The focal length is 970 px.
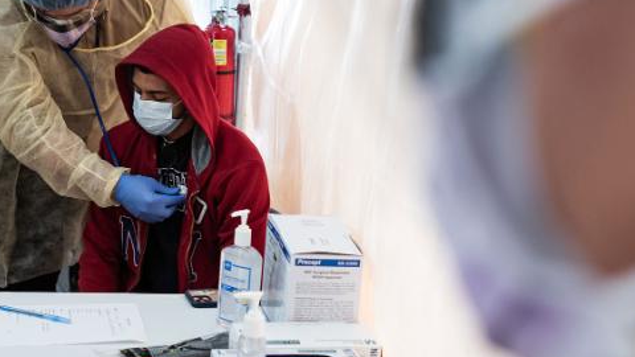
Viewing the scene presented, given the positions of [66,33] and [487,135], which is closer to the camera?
[487,135]

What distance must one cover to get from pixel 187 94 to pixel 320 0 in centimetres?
37

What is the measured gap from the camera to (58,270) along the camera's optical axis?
3001 millimetres

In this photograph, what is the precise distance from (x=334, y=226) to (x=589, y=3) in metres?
1.49

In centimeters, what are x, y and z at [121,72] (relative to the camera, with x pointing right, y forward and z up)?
(-47, 237, 26)

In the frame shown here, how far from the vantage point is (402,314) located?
1.59 meters

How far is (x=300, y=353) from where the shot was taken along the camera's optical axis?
5.03ft

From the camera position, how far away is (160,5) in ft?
9.76

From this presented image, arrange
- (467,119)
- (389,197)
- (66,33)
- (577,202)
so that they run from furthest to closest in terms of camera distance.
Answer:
(66,33) → (389,197) → (467,119) → (577,202)

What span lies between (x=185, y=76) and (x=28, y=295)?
23.8 inches

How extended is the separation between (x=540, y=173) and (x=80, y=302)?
5.58ft

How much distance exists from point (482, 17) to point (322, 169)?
1769 millimetres

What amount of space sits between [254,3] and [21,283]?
1138mm

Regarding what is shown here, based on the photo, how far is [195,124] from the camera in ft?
7.78

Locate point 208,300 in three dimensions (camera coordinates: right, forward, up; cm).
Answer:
(-22, 200, -25)

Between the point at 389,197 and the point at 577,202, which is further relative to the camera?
the point at 389,197

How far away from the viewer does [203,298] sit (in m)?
2.01

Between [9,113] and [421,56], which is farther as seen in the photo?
[9,113]

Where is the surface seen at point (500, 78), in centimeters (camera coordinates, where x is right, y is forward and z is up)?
(8, 40, 4)

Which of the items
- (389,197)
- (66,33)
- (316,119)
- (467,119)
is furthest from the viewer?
(66,33)

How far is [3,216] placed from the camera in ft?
9.45

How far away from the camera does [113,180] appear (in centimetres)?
242

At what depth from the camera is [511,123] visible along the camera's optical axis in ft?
1.30
